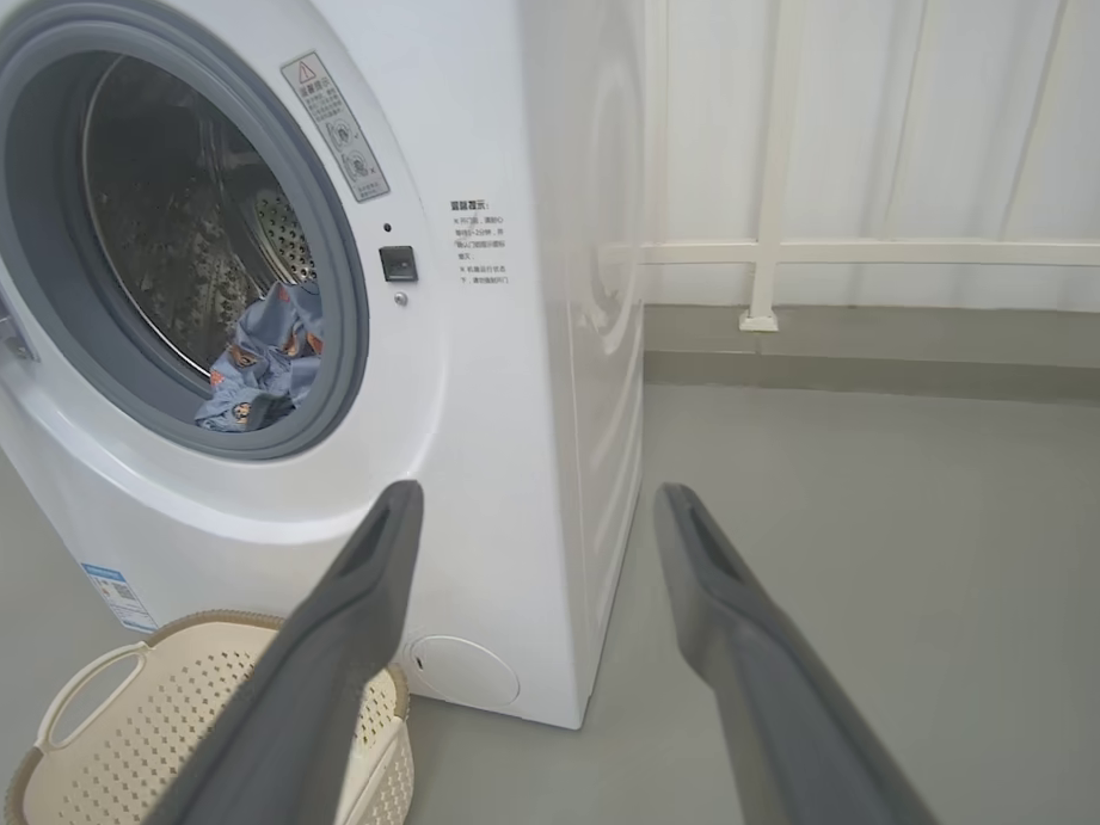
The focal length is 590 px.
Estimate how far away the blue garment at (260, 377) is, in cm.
57.2
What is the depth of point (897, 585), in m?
0.722
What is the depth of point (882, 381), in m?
1.101
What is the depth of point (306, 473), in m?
0.520
